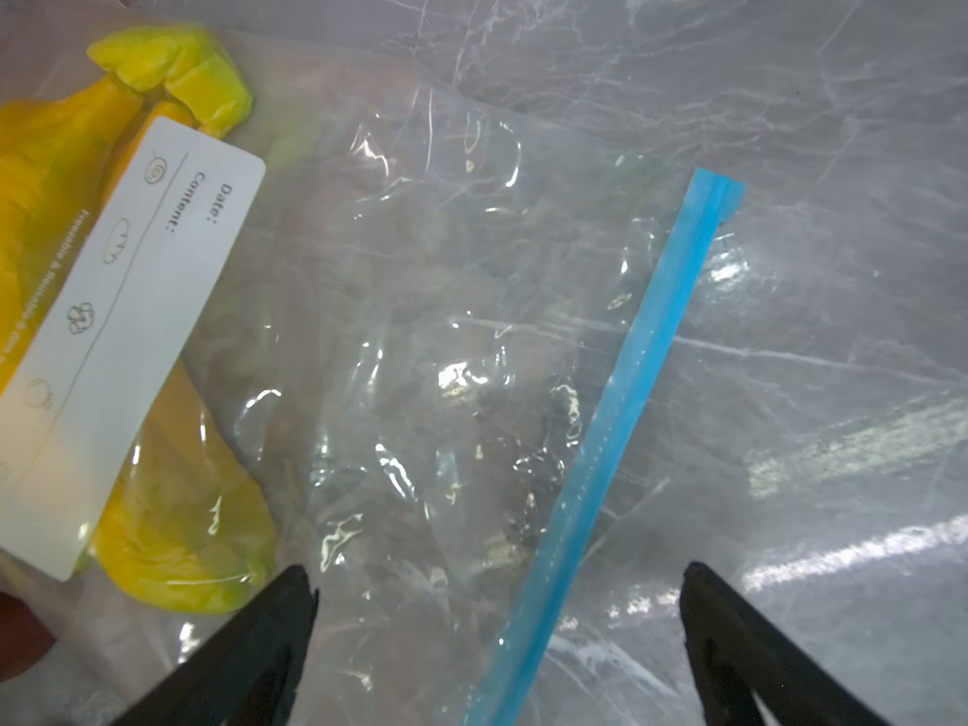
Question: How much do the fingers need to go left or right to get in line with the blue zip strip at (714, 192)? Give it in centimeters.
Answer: My estimate is 6.7 cm to the right.

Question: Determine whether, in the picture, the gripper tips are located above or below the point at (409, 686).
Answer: In the picture, the gripper tips are above the point at (409, 686).

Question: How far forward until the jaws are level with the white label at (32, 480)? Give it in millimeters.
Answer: About 41 mm, forward only.

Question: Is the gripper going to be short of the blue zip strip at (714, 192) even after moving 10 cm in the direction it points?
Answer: no

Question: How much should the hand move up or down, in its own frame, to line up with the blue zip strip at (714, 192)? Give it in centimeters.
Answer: You'd move 7.3 cm up.

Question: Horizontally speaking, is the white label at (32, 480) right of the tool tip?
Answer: no

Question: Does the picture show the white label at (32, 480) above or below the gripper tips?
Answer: In the picture, the white label at (32, 480) is above the gripper tips.

